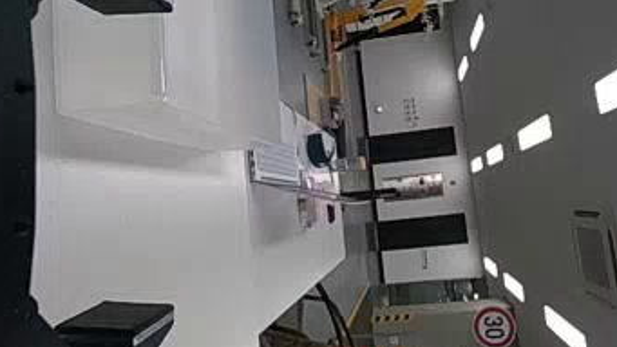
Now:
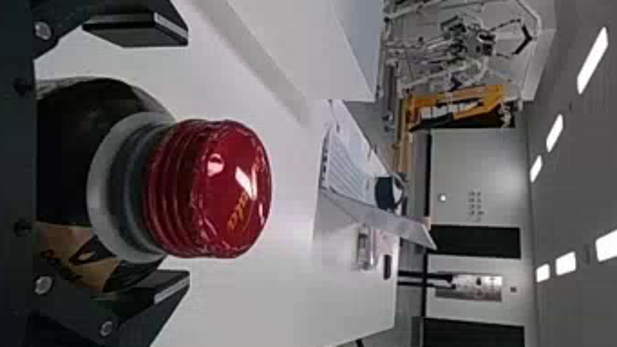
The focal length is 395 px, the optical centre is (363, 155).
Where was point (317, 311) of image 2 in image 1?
[271, 285]
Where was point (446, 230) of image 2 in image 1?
[386, 140]
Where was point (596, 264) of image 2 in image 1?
[519, 154]
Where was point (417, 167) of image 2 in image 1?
[350, 82]
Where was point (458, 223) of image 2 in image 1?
[397, 131]
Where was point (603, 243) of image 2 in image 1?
[523, 134]
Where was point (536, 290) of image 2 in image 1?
[472, 179]
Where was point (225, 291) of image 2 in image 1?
out of view
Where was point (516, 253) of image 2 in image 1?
[452, 150]
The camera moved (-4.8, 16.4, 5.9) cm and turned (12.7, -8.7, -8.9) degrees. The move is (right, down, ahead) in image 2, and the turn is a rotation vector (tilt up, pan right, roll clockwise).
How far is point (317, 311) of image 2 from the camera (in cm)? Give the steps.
In image 1: (271, 285)
Lens distortion: small
With the camera's turn undone = (271, 285) rotated by (-12.7, 8.7, 8.9) degrees = (299, 373)
Parallax in y = 373 - 311 = 62 px
Pixels from centre = 373 - 155 = 218 px
Depth = (focal length * move down - pixels from centre * move ahead) / parallax = (395 * 16.4 - 218 * 5.9) / 62 = (6478 - 1286.2) / 62 = 5191.8 / 62 = 83.7 cm
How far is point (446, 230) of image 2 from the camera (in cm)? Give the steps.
In image 1: (386, 140)
Lens distortion: small
With the camera's turn undone = (386, 140) rotated by (-12.7, 8.7, 8.9) degrees = (443, 238)
Parallax in y = 238 - 230 = 8 px, too small to triangulate
Depth ~ 796.0 cm
